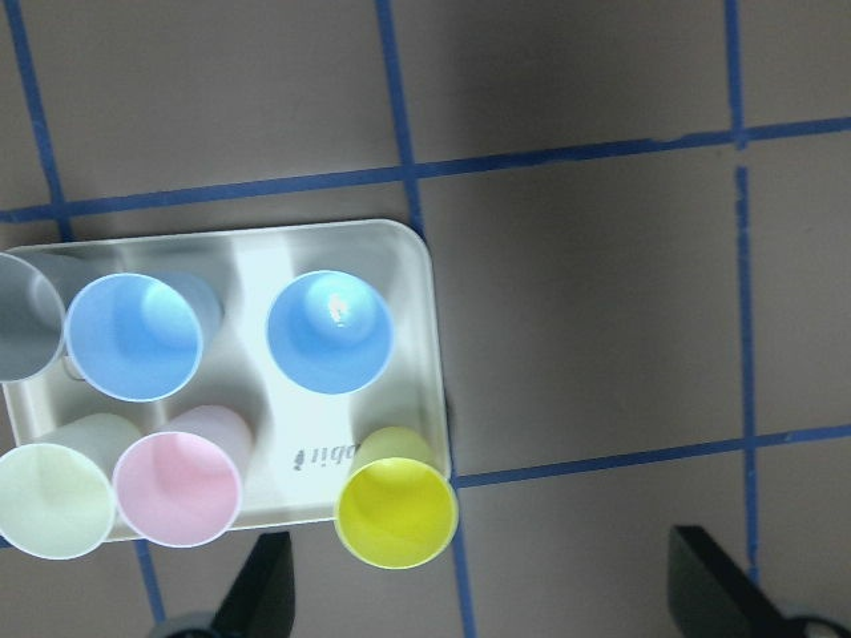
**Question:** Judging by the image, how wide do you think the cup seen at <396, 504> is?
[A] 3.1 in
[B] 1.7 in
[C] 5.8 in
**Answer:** [A]

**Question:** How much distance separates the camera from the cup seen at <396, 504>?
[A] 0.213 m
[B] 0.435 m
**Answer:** [B]

